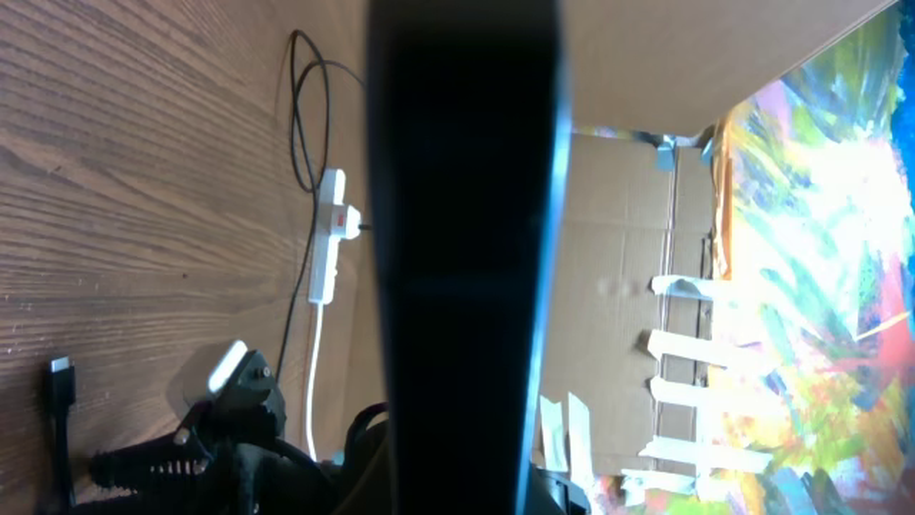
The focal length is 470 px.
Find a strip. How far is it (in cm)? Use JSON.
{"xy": [719, 457], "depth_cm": 114.1}
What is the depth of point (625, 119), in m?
1.038
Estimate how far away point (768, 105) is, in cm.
117.6
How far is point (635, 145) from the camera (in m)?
1.153
